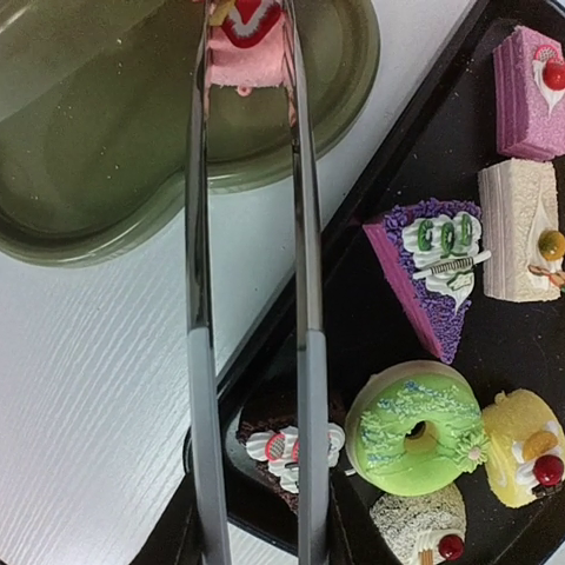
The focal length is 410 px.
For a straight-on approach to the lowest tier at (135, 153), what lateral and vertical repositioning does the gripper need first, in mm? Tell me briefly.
That's 64mm to the left and 63mm up.

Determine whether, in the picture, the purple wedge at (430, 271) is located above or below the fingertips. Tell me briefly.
In the picture, the purple wedge at (430, 271) is above the fingertips.

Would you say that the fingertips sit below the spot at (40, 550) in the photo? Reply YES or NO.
NO.

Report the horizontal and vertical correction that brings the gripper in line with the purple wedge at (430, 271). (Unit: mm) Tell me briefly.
About 68mm to the right and 23mm up.

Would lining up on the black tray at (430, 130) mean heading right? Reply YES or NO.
YES

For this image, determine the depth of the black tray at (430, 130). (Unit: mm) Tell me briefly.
187mm from the camera.

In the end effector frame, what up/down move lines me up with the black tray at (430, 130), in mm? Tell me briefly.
That's 76mm up, gripper frame.

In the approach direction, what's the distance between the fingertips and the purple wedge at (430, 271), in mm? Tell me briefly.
Roughly 81mm.

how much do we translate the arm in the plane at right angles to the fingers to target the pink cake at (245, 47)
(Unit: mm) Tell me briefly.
Correction is 6mm to the left and 105mm up.

